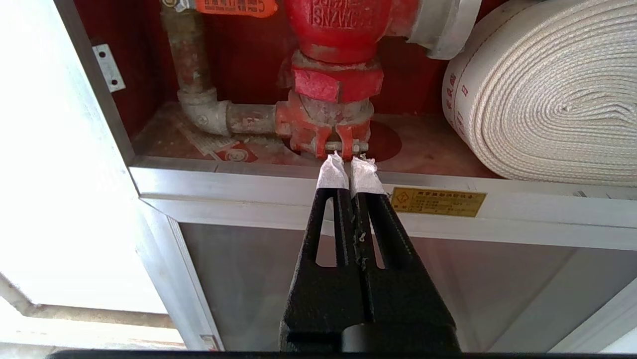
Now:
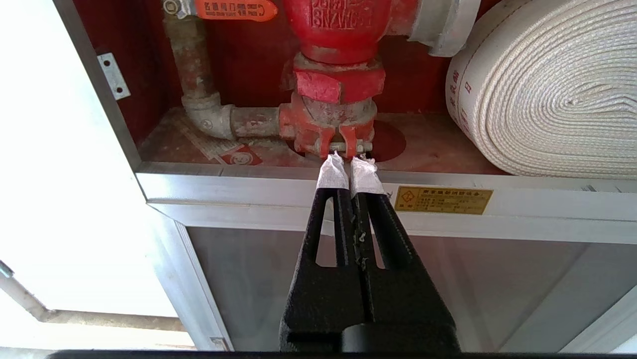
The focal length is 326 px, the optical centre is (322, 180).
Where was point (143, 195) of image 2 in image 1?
[136, 190]
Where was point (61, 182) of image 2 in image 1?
[50, 175]
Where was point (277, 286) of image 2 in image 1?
[269, 284]
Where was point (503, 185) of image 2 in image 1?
[497, 188]
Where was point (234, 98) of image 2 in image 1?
[230, 94]
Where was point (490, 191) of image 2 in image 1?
[484, 194]
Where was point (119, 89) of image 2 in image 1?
[114, 82]
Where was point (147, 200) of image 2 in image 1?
[140, 195]
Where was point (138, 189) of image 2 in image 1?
[131, 183]
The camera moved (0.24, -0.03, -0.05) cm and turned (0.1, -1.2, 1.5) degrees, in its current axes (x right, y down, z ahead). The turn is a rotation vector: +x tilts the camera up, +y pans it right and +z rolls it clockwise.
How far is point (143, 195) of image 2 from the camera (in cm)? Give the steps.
In image 1: (136, 190)
Lens distortion: small
Without the rotation = (136, 190) rotated by (-0.1, 1.2, -1.5) degrees = (145, 195)
Disparity in x = 145 − 143 = 2 px, too small to triangulate
Depth by eye ≈ 34.3 cm
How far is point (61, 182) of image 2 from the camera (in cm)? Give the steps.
In image 1: (50, 175)
Lens distortion: small
Without the rotation = (50, 175) rotated by (-0.1, 1.2, -1.5) degrees = (61, 183)
Disparity in y = 183 − 182 = 1 px, too small to triangulate
Depth by eye ≈ 64.3 cm
